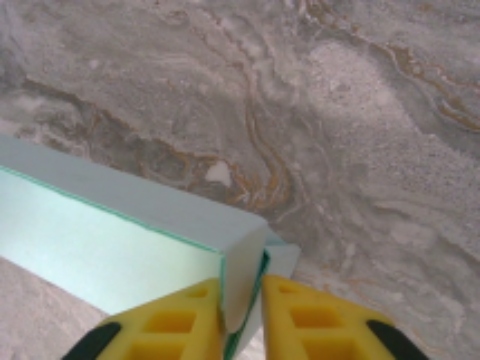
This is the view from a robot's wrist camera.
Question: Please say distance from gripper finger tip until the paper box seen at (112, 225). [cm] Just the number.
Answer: 5.1

